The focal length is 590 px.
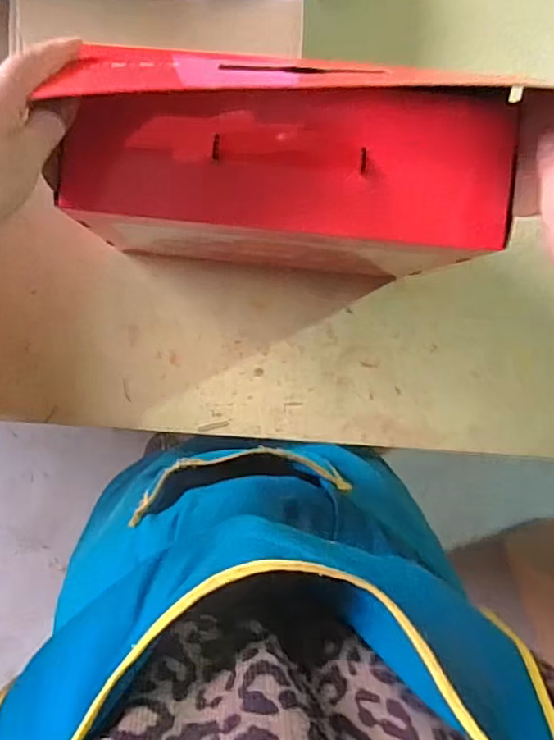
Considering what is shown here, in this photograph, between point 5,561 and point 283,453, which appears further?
point 5,561

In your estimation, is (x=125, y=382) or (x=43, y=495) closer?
(x=125, y=382)

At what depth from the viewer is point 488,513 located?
4.716 ft

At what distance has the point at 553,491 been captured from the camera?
1.34m

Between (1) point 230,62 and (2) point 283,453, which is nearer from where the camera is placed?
(1) point 230,62

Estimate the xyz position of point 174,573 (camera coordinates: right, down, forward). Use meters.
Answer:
(-0.053, 0.102, 0.300)

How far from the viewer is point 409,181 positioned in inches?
17.37

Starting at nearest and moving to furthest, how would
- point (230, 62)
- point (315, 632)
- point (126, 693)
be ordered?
point (126, 693), point (315, 632), point (230, 62)

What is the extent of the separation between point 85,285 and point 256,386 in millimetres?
239

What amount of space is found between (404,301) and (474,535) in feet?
3.04

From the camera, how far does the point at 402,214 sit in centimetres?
45.3

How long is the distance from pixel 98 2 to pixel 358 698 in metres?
0.63

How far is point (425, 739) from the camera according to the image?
23.2 centimetres

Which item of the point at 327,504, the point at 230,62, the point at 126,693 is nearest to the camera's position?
the point at 126,693

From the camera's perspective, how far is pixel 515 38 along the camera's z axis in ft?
2.42

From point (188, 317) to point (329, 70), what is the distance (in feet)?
1.21

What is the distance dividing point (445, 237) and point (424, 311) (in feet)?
0.87

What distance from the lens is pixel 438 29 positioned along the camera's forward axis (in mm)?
729

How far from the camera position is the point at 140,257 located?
0.68 m

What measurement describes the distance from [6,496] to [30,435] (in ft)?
0.52

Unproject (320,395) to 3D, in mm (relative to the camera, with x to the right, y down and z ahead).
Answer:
(50, 29, 718)

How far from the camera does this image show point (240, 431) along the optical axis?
28.19 inches

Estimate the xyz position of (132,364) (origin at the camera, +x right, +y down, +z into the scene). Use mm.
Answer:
(-174, -7, 694)
